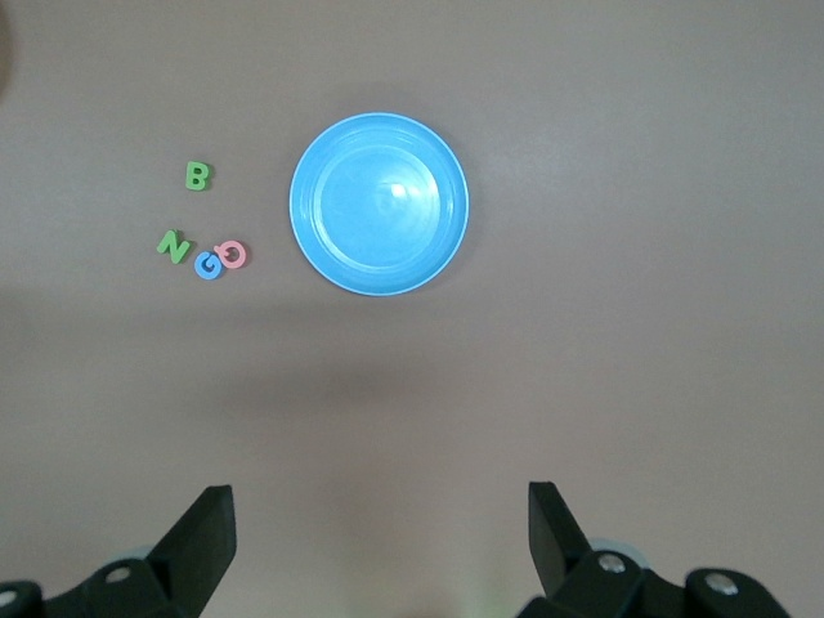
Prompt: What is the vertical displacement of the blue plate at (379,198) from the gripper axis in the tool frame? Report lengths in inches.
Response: Offset is 5.5 in up.

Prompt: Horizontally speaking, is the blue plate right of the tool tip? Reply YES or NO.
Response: NO

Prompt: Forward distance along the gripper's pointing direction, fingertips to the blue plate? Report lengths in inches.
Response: About 16.6 in, forward only.

